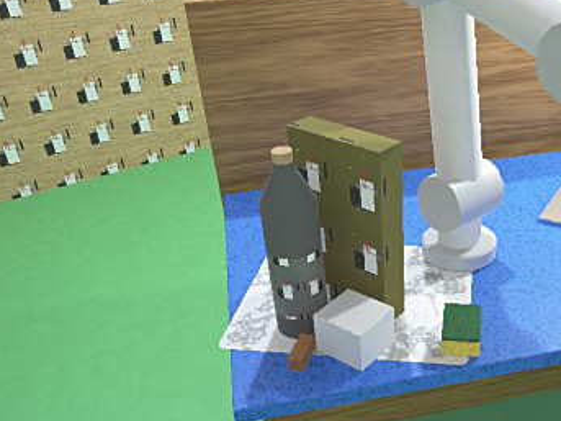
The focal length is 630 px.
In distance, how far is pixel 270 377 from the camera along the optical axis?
0.954m

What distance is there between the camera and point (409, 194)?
1.443m

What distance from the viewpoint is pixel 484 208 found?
111.0 centimetres

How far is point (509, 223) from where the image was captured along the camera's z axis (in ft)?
4.181

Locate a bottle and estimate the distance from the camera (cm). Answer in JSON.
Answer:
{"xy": [293, 246], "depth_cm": 94.5}

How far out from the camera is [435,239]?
1184 mm

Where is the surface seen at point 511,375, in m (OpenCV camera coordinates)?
(0.758, 0.545, 1.967)

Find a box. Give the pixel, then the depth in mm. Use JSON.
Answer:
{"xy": [355, 207], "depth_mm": 968}

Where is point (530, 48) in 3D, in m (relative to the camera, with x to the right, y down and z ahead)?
(0.357, -0.233, 0.883)

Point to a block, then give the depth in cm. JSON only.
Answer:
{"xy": [301, 353], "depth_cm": 96.0}

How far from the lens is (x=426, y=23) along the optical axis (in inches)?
40.33

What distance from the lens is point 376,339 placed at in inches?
37.19

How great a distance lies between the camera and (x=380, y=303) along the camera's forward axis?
968 mm
